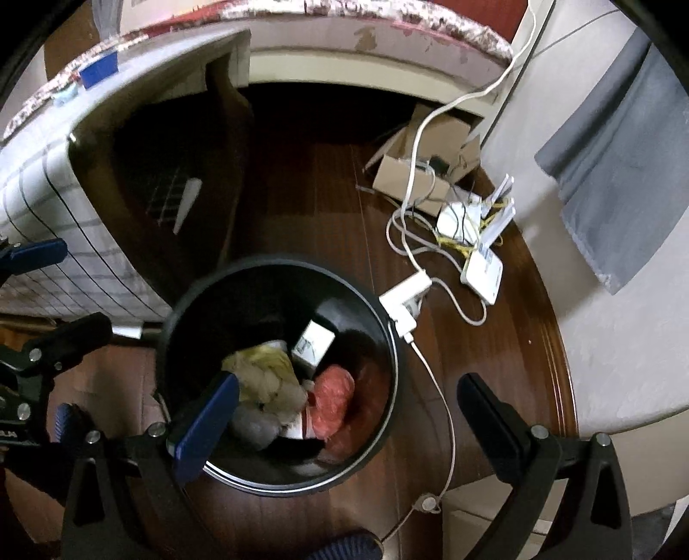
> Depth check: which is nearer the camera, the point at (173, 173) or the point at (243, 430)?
point at (243, 430)
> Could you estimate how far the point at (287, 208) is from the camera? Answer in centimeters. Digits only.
63.1
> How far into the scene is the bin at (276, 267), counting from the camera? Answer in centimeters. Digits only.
28.0
